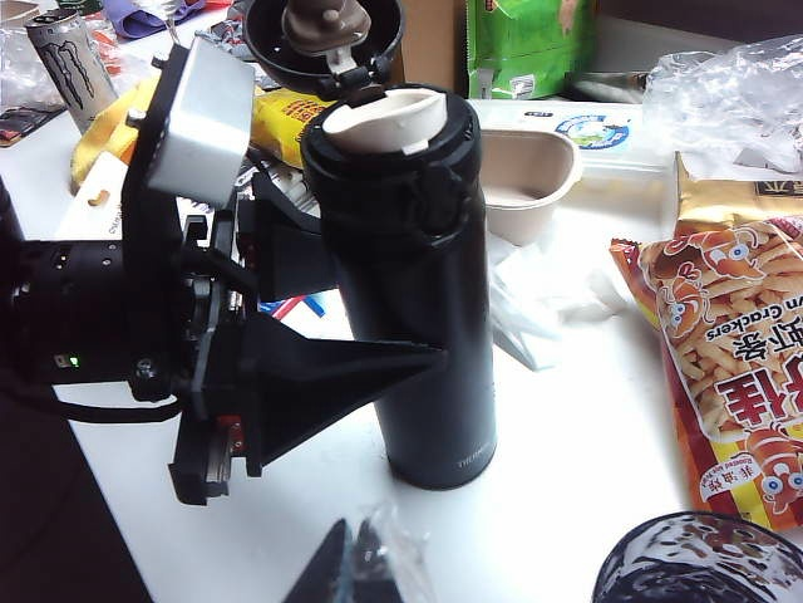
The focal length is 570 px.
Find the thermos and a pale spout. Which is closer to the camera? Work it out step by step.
Thermos: at (420, 283), depth ~ 20.8 cm
Pale spout: at (395, 116), depth ~ 17.6 cm
Depths: 17.6 < 20.8
Closer to the camera: pale spout
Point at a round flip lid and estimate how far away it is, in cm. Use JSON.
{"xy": [324, 38], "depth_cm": 21.1}
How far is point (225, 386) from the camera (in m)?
0.181
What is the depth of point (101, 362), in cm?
21.0
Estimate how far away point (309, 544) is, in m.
0.301
